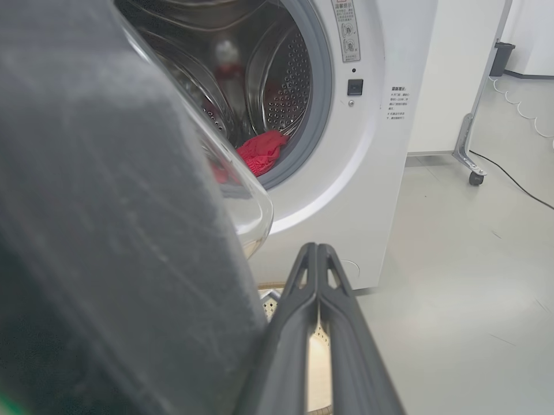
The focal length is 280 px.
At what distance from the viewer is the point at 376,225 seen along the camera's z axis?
0.478m

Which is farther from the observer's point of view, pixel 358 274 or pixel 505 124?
pixel 505 124

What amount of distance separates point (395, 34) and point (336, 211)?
10.06 inches

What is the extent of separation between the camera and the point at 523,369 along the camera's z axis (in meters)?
0.453

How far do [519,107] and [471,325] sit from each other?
1728 millimetres

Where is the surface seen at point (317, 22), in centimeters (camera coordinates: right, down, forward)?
(4.4, -20.5, 29.9)

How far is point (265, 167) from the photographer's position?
0.430 metres

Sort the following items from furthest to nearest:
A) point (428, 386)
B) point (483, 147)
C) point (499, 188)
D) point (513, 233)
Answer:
point (483, 147)
point (499, 188)
point (513, 233)
point (428, 386)

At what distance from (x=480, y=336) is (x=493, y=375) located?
7.5cm

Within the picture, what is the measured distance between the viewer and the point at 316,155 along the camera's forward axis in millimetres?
398

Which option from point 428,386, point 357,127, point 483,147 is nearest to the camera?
point 357,127

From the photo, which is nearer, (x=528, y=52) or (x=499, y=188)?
(x=499, y=188)

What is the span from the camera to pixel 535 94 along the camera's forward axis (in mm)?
1746

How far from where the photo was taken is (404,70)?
324 millimetres

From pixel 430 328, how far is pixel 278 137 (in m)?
0.479

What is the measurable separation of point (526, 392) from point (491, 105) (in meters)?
1.768

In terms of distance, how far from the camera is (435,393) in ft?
1.453

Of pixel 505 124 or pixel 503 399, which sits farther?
pixel 505 124

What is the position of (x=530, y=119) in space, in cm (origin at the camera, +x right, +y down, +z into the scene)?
(143.0, -49.9, 138.4)

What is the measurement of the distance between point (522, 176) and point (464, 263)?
606mm

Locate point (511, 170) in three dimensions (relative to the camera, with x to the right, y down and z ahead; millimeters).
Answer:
(924, -146, 989)

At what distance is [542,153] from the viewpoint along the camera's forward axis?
42.64 inches

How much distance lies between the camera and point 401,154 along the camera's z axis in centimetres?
39.5
